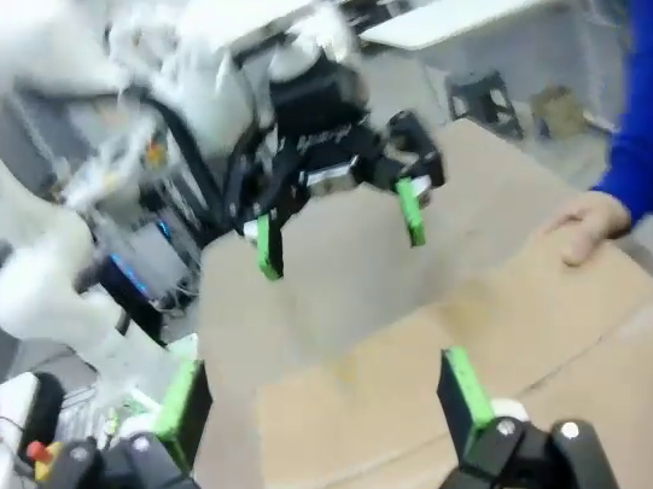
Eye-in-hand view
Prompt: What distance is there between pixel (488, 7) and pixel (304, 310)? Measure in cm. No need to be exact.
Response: It's about 141 cm.

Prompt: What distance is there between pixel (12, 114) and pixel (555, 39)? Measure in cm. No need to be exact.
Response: It's about 551 cm.

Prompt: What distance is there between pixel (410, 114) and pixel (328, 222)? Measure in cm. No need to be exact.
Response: It's about 45 cm.

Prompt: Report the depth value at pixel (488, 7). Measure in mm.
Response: About 1391 mm.

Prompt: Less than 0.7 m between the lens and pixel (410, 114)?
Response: Yes

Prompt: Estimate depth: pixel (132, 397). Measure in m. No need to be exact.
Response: 0.67 m.

